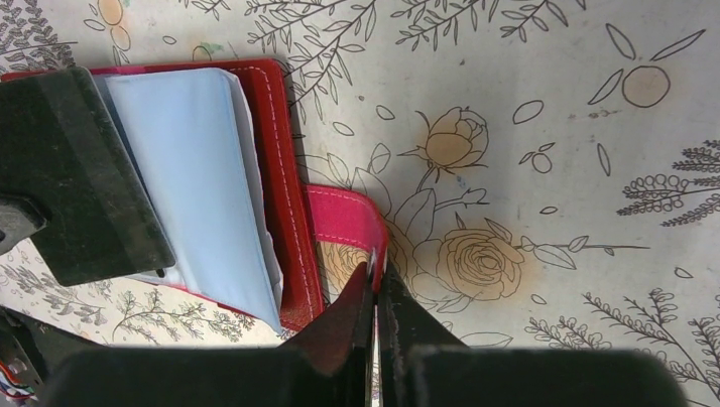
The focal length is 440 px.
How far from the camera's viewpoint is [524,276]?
0.127m

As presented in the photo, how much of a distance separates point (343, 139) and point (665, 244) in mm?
93

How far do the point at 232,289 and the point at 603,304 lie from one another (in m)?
0.135

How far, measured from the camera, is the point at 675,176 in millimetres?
98

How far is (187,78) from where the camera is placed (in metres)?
0.141

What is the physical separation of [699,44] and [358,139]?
3.40 inches

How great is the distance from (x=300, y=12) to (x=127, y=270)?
0.443 ft

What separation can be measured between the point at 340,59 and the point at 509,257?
0.250ft

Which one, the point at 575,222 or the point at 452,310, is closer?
the point at 575,222

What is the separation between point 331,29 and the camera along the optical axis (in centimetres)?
12.5

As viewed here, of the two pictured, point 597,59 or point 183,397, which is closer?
point 183,397

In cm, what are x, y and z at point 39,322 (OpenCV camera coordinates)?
(-24.2, 9.1, 33.4)

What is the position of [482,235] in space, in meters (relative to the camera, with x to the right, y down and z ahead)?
(0.037, 0.010, 0.128)

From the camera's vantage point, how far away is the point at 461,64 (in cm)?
11.2

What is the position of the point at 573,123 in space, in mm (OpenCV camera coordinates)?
(52, -20, 104)

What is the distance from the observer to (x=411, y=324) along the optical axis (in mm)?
88

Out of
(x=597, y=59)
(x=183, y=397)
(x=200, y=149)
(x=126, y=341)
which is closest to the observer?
(x=183, y=397)

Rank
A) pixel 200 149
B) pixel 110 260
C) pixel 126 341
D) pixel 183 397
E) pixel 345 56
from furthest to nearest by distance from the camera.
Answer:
pixel 126 341, pixel 110 260, pixel 200 149, pixel 345 56, pixel 183 397

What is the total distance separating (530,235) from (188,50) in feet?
0.418

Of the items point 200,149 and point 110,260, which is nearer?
point 200,149

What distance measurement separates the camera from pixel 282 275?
0.555 feet

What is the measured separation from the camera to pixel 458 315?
14.5 cm

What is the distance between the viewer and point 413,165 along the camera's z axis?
0.130 m
